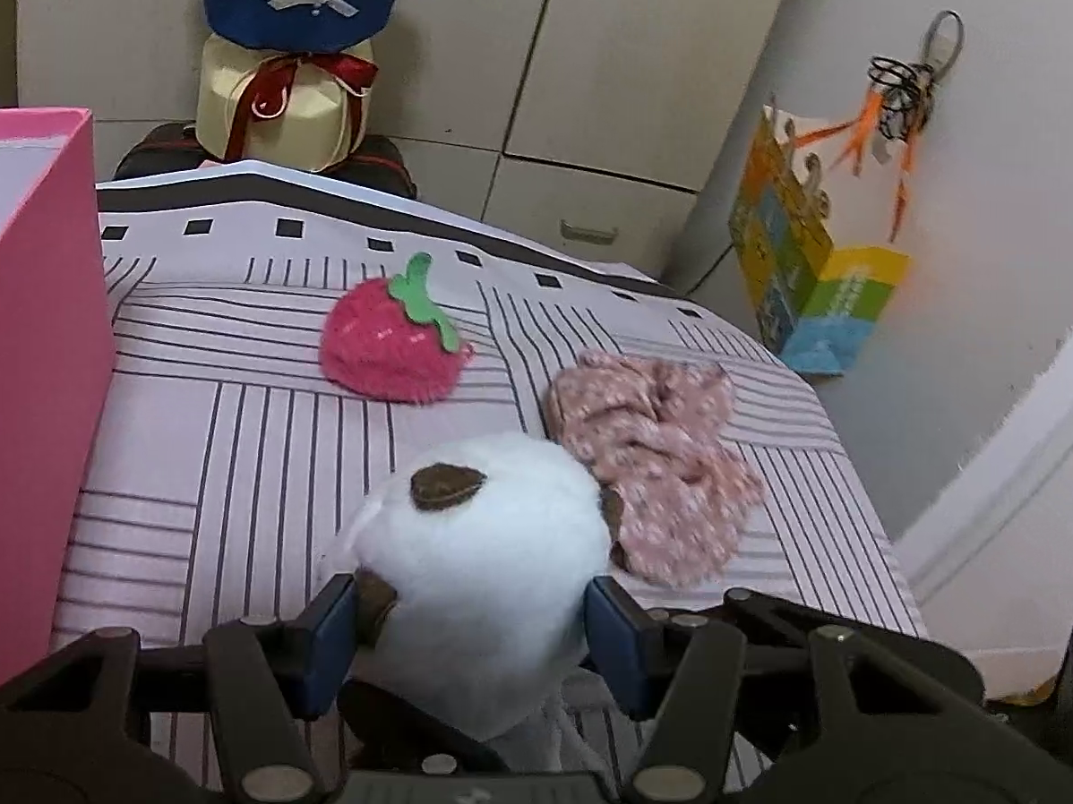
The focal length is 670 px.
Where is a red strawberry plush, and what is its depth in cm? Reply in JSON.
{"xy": [395, 339], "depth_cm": 25.9}
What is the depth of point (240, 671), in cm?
8.4
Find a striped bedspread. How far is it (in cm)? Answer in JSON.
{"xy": [247, 456], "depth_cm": 24.0}
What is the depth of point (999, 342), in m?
0.461
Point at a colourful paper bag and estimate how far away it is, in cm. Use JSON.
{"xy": [811, 259], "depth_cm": 57.4}
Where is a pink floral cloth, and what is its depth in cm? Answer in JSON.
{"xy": [659, 456], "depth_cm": 23.8}
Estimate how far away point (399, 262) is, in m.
0.357
